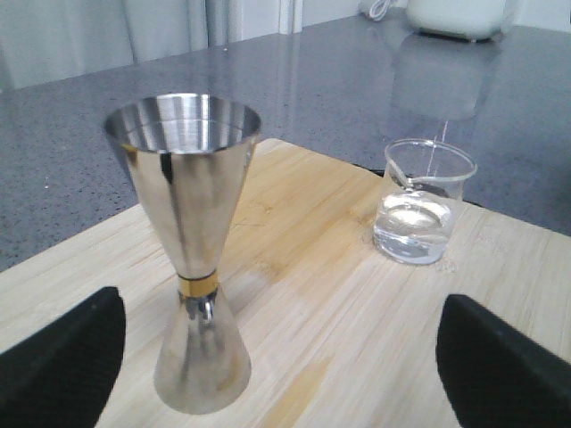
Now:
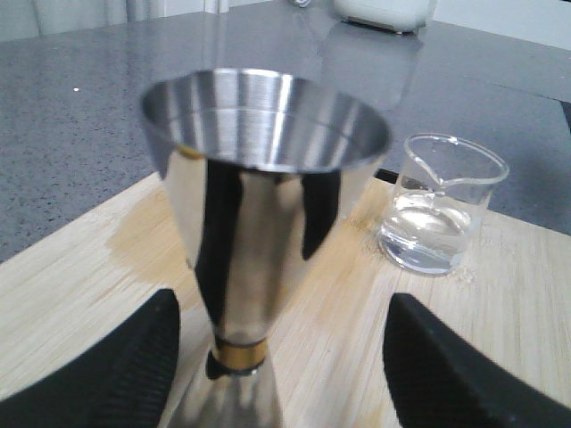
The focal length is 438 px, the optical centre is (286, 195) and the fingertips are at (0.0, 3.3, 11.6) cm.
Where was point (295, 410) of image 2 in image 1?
[261, 352]
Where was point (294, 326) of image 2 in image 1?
[278, 294]
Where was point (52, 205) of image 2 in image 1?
[120, 198]
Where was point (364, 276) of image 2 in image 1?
[351, 261]
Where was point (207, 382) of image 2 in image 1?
[174, 309]
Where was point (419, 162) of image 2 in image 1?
[392, 164]
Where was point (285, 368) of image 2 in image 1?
[260, 323]
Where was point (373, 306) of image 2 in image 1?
[351, 284]
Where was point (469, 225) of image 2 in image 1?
[449, 219]
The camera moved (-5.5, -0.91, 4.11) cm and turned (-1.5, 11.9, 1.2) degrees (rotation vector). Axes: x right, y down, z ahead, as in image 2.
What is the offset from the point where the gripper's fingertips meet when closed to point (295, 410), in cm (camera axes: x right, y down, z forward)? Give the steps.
Match in image 1: (261, 352)
Lens distortion: small
Without the rotation = (261, 352) rotated by (1.5, -11.9, -1.2) degrees = (171, 346)
Shift in x = 171 − 295 = -124 px
Pixels from centre = 171 − 286 = -115 px
Depth = (focal length × move right − pixels from centre × move ahead) ÷ shift = (438 × (-5.5) − (-115) × 4.11) ÷ (-124) = (-2409 − (-472.65)) ÷ (-124) = -1936.35 ÷ (-124) = 15.6 cm
Right of the camera = (x − centre x) × depth ÷ focal length = (295 − 286) × 15.6 ÷ 438 = 0.3 cm
Down from the camera = (y − centre y) × depth ÷ focal length = (410 − 195) × 15.6 ÷ 438 = 7.7 cm
Offset = (right, down, depth) − fingertips = (0.3, 7.7, 15.6) − (0.0, 3.3, 11.6) = (0.3, 4.4, 4.0) cm
Would the fingertips close on that exact spot? no
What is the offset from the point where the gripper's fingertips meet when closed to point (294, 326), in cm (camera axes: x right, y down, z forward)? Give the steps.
Match in image 1: (278, 294)
Lens distortion: small
Without the rotation = (278, 294) rotated by (1.5, -11.9, -1.2) degrees = (188, 285)
Shift in x = 188 − 294 = -106 px
Pixels from centre = 188 − 286 = -98 px
Depth = (focal length × move right − pixels from centre × move ahead) ÷ shift = (438 × (-5.5) − (-98) × 4.11) ÷ (-106) = (-2409 − (-402.78)) ÷ (-106) = -2006.22 ÷ (-106) = 18.9 cm
Right of the camera = (x − centre x) × depth ÷ focal length = (294 − 286) × 18.9 ÷ 438 = 0.3 cm
Down from the camera = (y − centre y) × depth ÷ focal length = (326 − 195) × 18.9 ÷ 438 = 5.7 cm
Offset = (right, down, depth) − fingertips = (0.3, 5.7, 18.9) − (0.0, 3.3, 11.6) = (0.3, 2.4, 7.3) cm
Would the fingertips close on that exact spot? no
